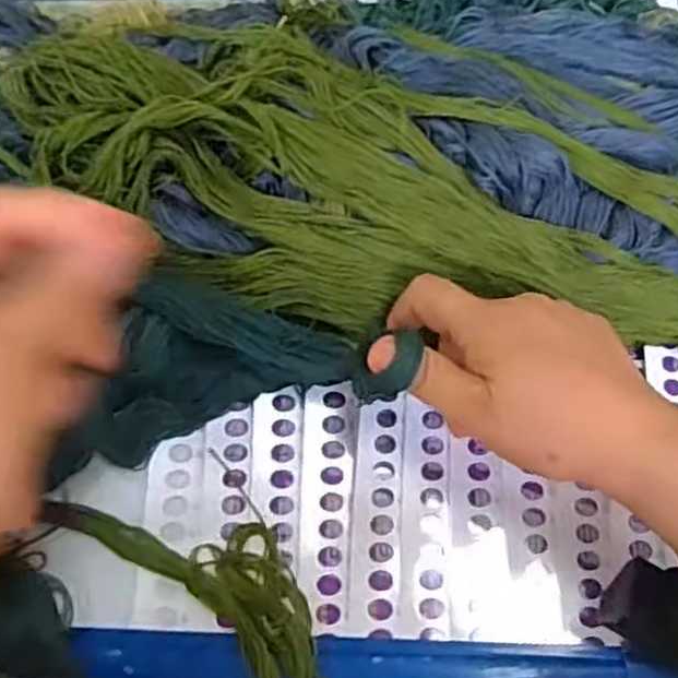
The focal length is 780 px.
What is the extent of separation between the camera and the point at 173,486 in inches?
15.88

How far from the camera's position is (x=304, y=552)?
1.271ft

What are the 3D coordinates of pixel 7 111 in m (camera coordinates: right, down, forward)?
(-0.172, -0.119, 0.423)

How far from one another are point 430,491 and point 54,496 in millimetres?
187

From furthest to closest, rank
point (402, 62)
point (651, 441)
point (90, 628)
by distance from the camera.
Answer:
1. point (402, 62)
2. point (90, 628)
3. point (651, 441)

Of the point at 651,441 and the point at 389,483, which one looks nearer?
the point at 651,441

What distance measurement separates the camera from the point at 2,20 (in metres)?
0.463

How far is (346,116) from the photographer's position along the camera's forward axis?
0.388m

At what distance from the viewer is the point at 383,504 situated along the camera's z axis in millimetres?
393

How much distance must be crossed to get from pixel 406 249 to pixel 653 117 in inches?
6.47

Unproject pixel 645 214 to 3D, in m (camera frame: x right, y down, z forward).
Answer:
(0.163, -0.066, 0.400)

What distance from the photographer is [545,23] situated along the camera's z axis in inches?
17.60

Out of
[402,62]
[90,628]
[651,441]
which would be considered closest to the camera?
[651,441]

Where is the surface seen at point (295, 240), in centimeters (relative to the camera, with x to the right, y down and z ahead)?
(-2.1, -4.9, 39.4)

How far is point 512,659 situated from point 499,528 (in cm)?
6.2

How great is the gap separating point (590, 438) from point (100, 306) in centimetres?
19.7

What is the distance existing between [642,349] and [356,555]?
0.190 m

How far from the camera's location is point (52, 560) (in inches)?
15.38

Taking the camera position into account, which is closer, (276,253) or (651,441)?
(651,441)

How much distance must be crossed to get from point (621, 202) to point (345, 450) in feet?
0.644

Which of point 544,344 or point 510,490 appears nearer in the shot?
point 544,344

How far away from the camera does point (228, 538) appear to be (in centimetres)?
39.1

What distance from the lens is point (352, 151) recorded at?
0.384 m
